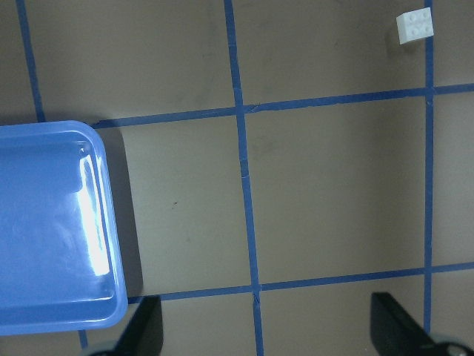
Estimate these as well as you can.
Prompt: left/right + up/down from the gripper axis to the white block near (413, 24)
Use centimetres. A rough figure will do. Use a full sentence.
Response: To center the white block near (413, 24) on the tool axis, the gripper moves 19 centimetres to the right and 21 centimetres up.

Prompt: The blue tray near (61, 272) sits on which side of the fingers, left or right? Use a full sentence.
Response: Relative to my fingers, the blue tray near (61, 272) is on my left.

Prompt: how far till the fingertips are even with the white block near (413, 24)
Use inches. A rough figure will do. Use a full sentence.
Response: To be level with the white block near (413, 24), the gripper must still advance 10 inches.

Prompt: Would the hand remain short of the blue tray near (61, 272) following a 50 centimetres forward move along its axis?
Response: No.

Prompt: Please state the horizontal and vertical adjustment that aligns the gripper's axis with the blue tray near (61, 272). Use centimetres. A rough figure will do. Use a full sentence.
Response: In the end effector's frame, pointing the fingers straight at the blue tray near (61, 272) calls for a shift of 25 centimetres to the left and 10 centimetres down.

